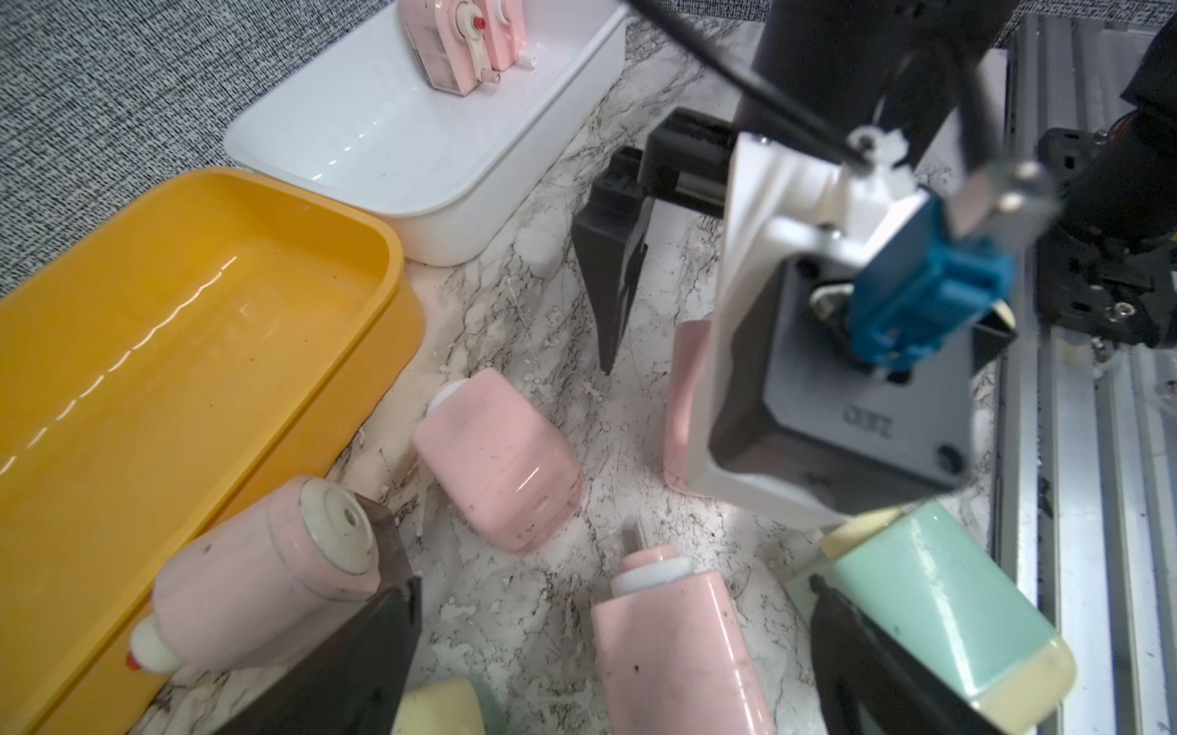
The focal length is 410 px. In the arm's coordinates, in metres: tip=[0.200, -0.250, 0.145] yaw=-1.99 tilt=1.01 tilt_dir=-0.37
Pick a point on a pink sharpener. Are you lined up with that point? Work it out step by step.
Pink sharpener: pixel (676, 649)
Where the gripper would land, going straight down: (615, 616)
Offset right in the picture ≈ 0.021 m
Offset up in the picture ≈ -0.009 m
Picture right, in the arm's axes = (cos(yaw), sin(yaw)) = (cos(-1.99), sin(-1.99)) = (-0.407, -0.913)
Picture up, in the arm's axes = (-sin(yaw), cos(yaw)) = (0.913, -0.407)
Move = offset right * picture right + offset up * picture up = 0.021 * (-0.407, -0.913) + (-0.009) * (0.913, -0.407) = (-0.017, -0.016) m
New position = tip + move = (0.200, -0.250) + (-0.017, -0.016) = (0.183, -0.266) m
Distance to move = sqrt((-0.017)^2 + (-0.016)^2) = 0.023 m
Lined up (within 0.02 m)? 0.023 >= 0.02, so no
